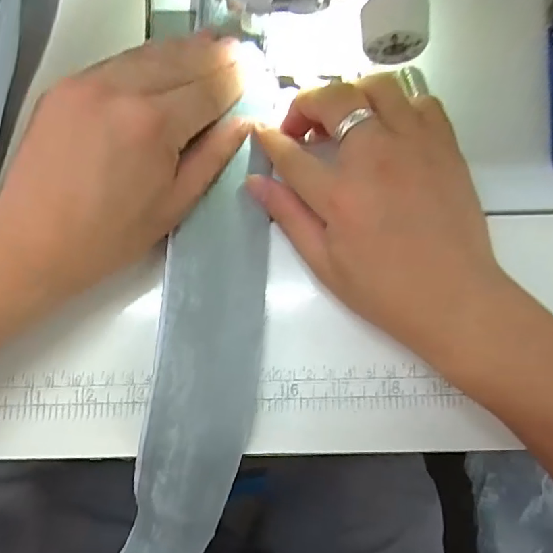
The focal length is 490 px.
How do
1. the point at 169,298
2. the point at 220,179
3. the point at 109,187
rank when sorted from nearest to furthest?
1. the point at 109,187
2. the point at 169,298
3. the point at 220,179

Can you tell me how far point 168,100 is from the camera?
20.7cm

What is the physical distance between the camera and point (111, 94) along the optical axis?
198 mm

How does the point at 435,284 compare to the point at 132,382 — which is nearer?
the point at 435,284

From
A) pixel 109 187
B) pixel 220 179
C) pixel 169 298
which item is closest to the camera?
pixel 109 187

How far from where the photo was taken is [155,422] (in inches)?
8.92

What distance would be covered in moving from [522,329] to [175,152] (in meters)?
0.17

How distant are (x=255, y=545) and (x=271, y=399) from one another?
218 mm

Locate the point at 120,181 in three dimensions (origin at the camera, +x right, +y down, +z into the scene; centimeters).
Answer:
(-6.3, -3.8, 20.1)

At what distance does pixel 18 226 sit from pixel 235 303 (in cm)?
10.1

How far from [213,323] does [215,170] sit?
75 millimetres

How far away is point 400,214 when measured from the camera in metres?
0.21

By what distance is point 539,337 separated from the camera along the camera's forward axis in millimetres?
214

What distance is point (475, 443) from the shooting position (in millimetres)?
239

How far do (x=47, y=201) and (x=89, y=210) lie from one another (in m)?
0.02

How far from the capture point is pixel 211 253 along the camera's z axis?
24.6 centimetres

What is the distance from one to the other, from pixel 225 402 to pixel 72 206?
112 millimetres

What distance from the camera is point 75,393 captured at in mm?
246

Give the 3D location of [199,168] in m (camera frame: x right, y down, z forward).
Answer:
(-0.037, -0.051, 0.240)

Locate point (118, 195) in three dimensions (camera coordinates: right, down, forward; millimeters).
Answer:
(-64, -33, 202)

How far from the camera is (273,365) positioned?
9.89 inches

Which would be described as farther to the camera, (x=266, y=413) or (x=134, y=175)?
(x=266, y=413)

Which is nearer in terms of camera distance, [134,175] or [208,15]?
[134,175]
